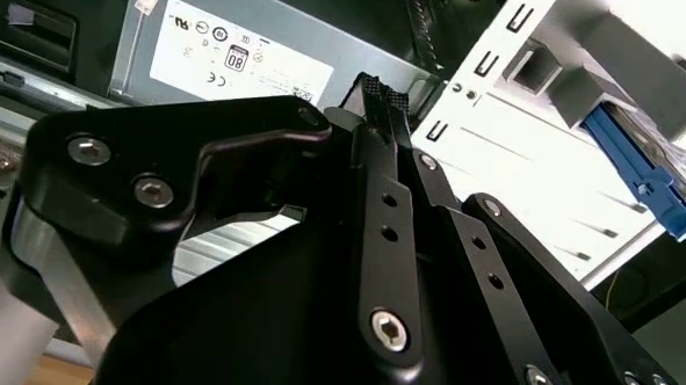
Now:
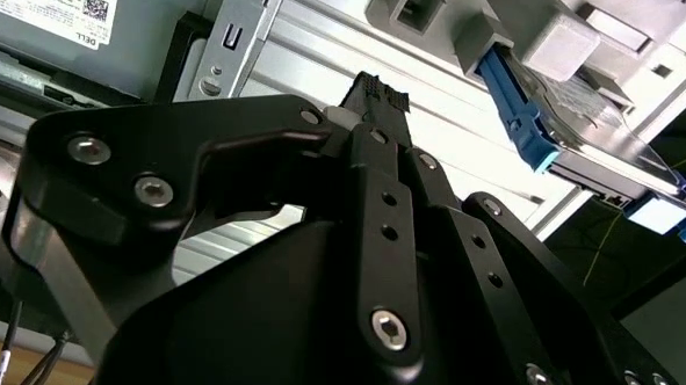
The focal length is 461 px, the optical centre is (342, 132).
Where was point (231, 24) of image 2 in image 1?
[438, 121]
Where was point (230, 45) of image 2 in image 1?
[432, 138]
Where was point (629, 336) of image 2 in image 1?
on the gripper
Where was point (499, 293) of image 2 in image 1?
on the gripper
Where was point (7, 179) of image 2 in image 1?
hidden
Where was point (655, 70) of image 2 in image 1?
out of view
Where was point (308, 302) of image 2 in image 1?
on the gripper
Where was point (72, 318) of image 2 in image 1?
on the gripper
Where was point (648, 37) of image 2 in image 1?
out of view
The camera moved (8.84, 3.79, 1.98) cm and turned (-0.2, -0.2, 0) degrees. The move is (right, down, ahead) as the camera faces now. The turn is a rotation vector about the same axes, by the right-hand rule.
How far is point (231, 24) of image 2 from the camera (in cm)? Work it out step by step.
Same point in image 1: (438, 121)
Lens distortion: small
Corrected for the turn = (438, 121) rotated by (0.2, 0.2, 0) degrees = (440, 119)
Disparity in x = 440 - 231 = 209 px
Pixels from centre = 440 - 342 = 98 px
Depth = (focal length * move right - pixels from centre * move ahead) / disparity = (461 * 8.84 - 98 * 1.98) / 209 = (4075.24 - 194.04) / 209 = 3881.2 / 209 = 18.6 cm
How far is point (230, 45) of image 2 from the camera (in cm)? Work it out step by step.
Same point in image 1: (432, 138)
Lens distortion: small
Corrected for the turn = (432, 138) rotated by (0.2, 0.2, 0) degrees = (434, 136)
Disparity in x = 434 - 230 = 204 px
Pixels from centre = 434 - 342 = 92 px
Depth = (focal length * move right - pixels from centre * move ahead) / disparity = (461 * 8.84 - 92 * 1.98) / 204 = (4075.24 - 182.16) / 204 = 3893.08 / 204 = 19.1 cm
